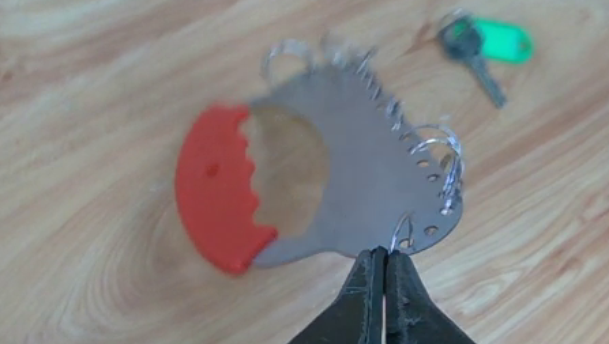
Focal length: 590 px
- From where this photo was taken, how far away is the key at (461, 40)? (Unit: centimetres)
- 30.6 centimetres.
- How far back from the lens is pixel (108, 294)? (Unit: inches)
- 9.9 inches.
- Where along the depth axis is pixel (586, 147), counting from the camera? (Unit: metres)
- 0.313 metres.
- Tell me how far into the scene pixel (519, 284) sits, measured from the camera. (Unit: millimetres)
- 288 millimetres.
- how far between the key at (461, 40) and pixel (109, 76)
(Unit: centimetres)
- 17.2 centimetres.
